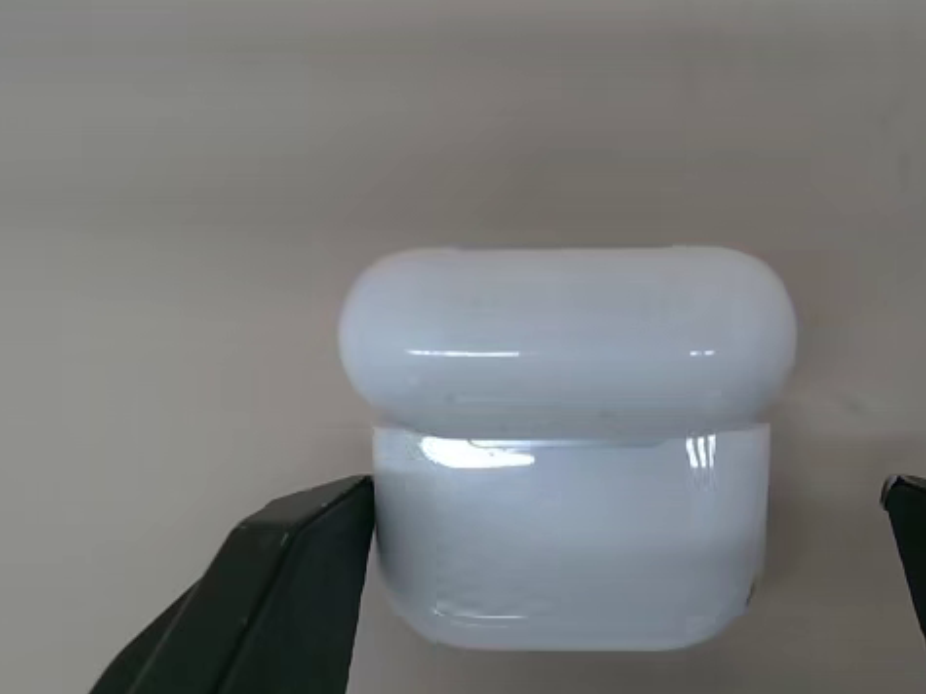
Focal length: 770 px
Query: How wide must the gripper open to fit around the white case?
A: 77 mm
B: 46 mm
Result: B
Query: please estimate depth for the white case
A: 180 mm
B: 88 mm
C: 365 mm
D: 743 mm
Result: B
